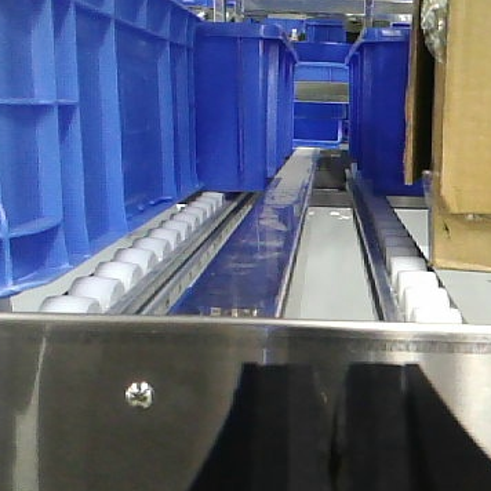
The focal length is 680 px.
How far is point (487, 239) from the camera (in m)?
0.391
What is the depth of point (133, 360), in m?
0.225
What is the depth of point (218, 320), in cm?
22.8
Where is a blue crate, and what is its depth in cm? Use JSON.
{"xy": [243, 65], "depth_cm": 69.5}
